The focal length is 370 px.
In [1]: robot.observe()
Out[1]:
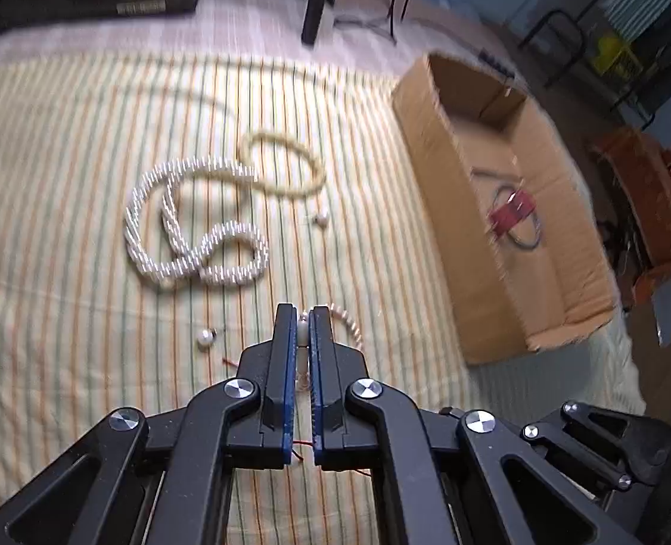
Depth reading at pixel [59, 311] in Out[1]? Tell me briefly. About 15.6 centimetres from the camera.
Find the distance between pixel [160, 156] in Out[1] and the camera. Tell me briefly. Estimated at 21.0 centimetres.
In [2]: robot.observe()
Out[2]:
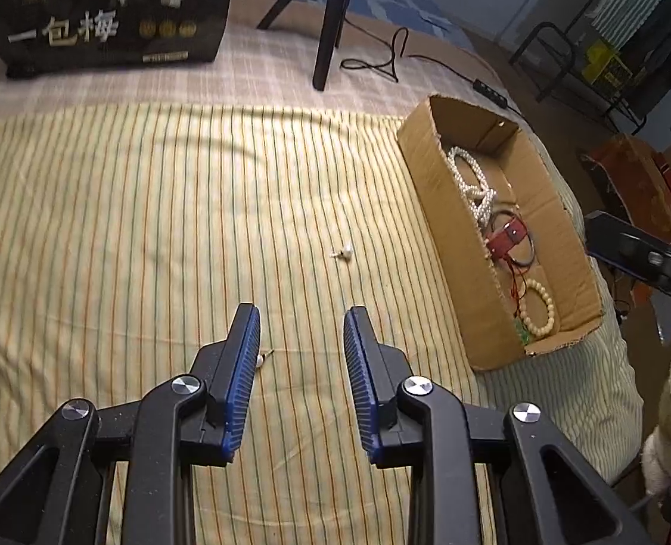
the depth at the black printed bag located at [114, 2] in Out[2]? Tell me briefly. 21.1 centimetres or so.
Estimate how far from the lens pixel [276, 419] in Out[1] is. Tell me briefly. Somewhere near 7.6 centimetres.
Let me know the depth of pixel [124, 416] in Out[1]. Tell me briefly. Its depth is about 6.7 centimetres.
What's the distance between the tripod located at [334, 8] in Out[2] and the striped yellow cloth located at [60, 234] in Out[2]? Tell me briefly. roughly 33.6 centimetres
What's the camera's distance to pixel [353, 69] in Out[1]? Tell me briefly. Somewhere near 32.2 centimetres.
